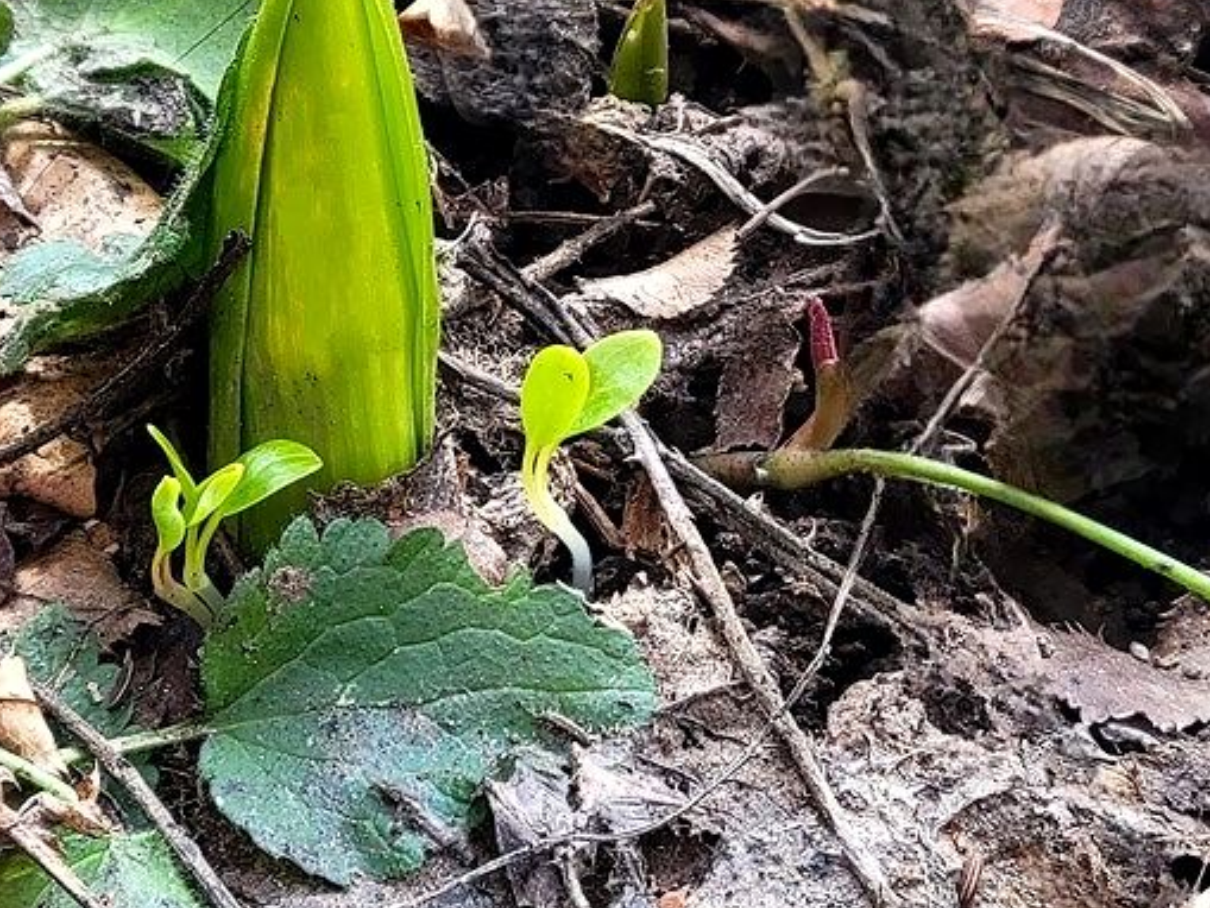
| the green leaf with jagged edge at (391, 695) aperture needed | 4 cm |
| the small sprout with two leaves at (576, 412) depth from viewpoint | 27 cm |
